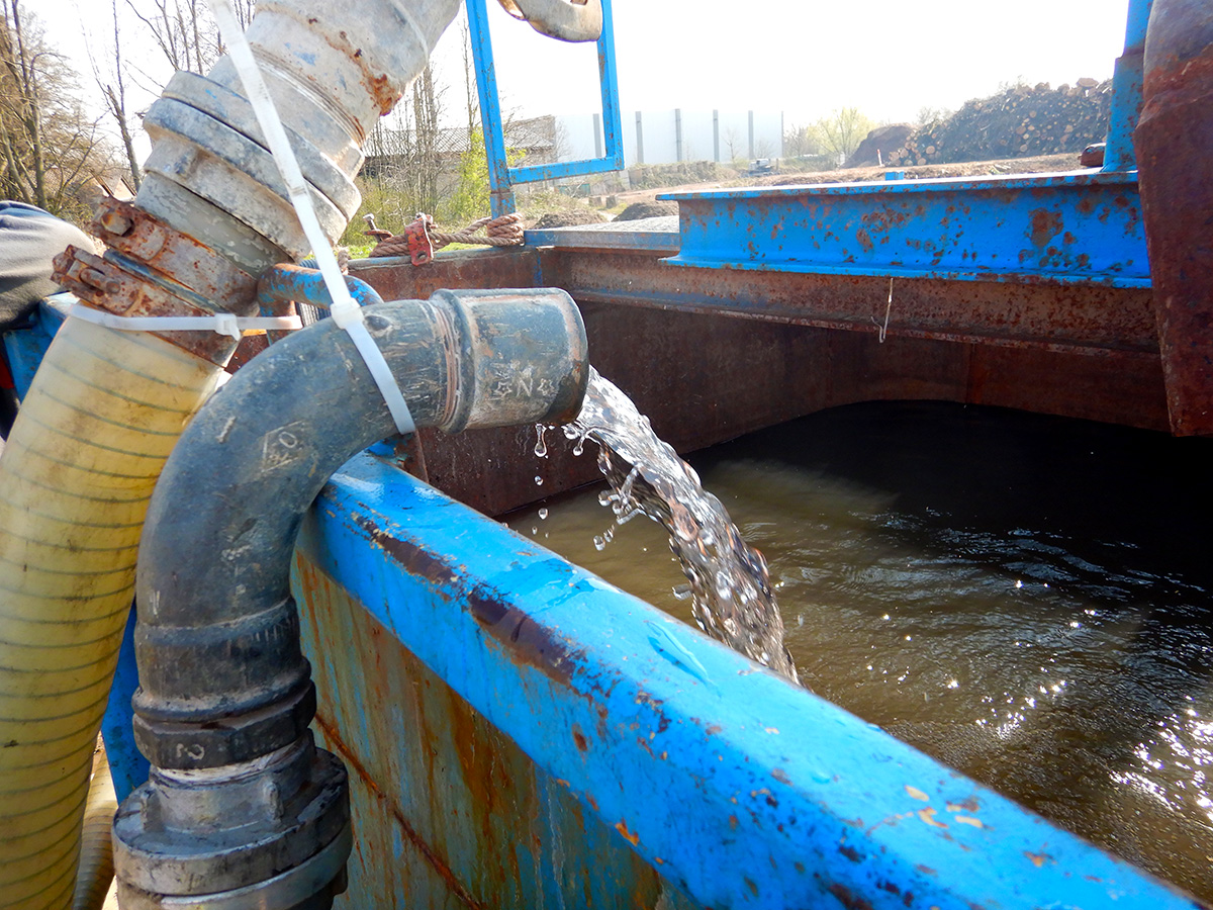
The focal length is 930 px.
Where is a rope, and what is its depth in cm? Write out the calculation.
Position in the image: (466, 236)
Edge pixels: (370, 251), (522, 226)
Size in pixels = √((522 − 370)² + (251 − 226)²) = 154 px
True size ≈ 40.0 cm
Distance = focal length × true size ÷ size in pixels = 930 × 40.0 ÷ 154 = 241.6 cm
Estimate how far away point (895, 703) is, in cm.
170.9
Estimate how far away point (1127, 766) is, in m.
1.532
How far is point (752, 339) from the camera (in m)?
2.978
